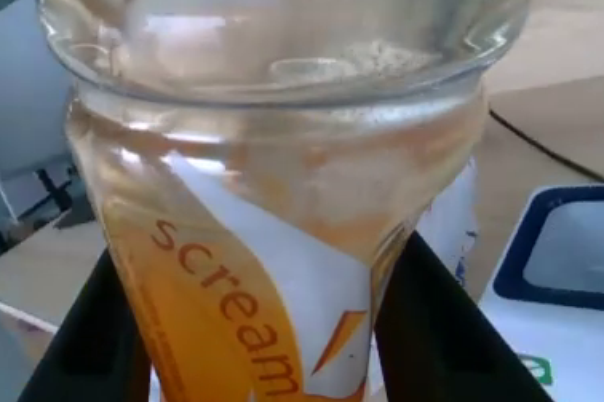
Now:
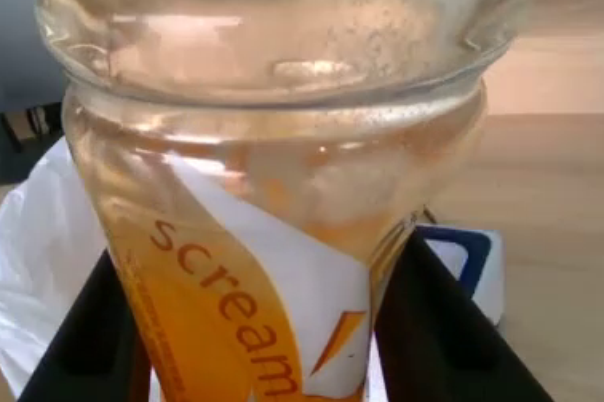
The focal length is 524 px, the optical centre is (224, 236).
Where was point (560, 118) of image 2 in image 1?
out of view
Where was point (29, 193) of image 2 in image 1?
hidden
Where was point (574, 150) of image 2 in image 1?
out of view
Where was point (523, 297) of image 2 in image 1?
out of view
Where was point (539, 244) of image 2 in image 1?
out of view
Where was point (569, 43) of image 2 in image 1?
out of view
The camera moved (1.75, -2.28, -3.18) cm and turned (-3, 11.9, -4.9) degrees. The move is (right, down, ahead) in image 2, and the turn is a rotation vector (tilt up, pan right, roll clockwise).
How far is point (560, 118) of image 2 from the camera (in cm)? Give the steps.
In image 1: out of view, so can't triangulate
Estimated depth ≈ 54.1 cm
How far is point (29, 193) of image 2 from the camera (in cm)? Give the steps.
In image 1: hidden, so can't triangulate
Estimated depth ≈ 44.9 cm
